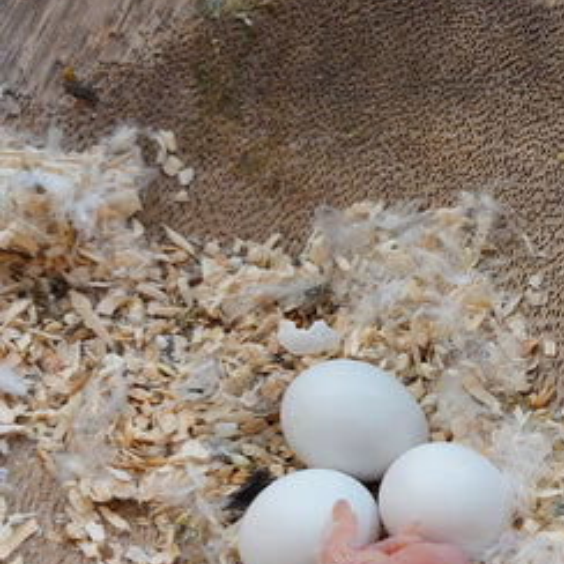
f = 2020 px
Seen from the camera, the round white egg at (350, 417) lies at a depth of 0.26 m.
